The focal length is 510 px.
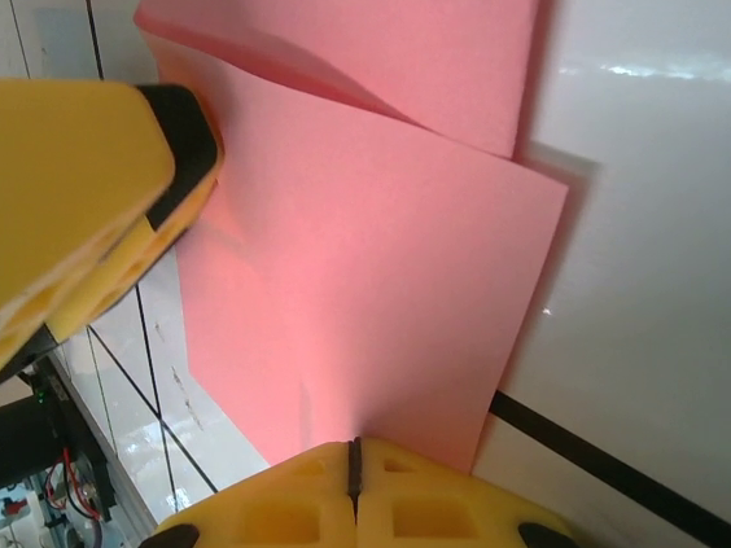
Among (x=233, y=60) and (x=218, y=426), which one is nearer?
(x=233, y=60)

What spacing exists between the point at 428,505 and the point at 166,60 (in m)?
0.104

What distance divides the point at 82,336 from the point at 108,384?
4.1 centimetres

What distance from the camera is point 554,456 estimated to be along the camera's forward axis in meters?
0.064

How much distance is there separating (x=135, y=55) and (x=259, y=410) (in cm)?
9.4

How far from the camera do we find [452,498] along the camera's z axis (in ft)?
0.229

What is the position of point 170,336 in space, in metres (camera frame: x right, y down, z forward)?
(-0.064, 0.020, 0.165)

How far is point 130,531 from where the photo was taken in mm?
345

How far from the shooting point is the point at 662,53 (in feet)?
0.145

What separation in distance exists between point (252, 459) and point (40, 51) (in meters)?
0.172

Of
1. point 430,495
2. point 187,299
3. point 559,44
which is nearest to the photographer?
point 559,44

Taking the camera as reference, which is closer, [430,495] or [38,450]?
[430,495]

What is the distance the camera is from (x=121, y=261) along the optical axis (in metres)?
0.101

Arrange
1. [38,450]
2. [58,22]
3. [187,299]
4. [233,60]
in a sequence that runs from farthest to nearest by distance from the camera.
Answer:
[38,450]
[58,22]
[187,299]
[233,60]

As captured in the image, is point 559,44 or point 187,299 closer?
point 559,44

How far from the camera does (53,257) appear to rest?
6.4cm

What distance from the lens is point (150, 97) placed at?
87mm

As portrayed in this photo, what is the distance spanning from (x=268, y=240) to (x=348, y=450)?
42 mm

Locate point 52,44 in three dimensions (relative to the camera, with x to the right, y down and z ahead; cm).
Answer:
(-11.1, -8.1, 17.6)

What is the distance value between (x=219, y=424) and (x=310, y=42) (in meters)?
0.116

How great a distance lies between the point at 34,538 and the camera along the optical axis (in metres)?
1.169

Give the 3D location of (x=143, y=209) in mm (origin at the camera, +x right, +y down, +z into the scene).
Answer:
(-33, -10, 74)

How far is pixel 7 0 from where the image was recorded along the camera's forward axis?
208mm
